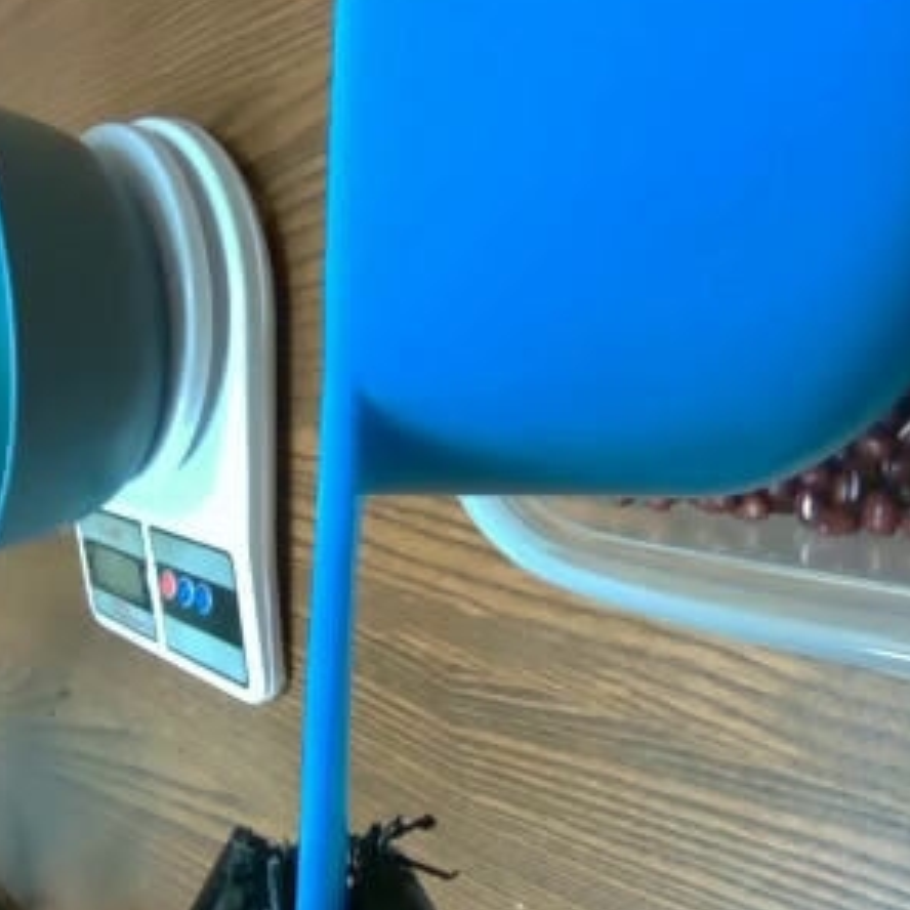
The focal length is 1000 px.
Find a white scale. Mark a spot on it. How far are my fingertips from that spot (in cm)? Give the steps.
Where the fingertips would meet: pixel (339, 894), depth ≈ 9.5 cm
White scale: pixel (176, 545), depth ≈ 40.2 cm
Ahead = object depth - fingertip depth = 40.2 - 9.5 = 30.7 cm
Right of the fingertips ≈ -6.6 cm
Down from the fingertips ≈ -2.8 cm
Distance = √(ahead² + right² + down²) = √(30.7² + (-6.6)² + (-2.8)²) = 31.5 cm
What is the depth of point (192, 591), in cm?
40.1
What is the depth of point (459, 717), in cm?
31.3
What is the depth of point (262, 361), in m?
0.353
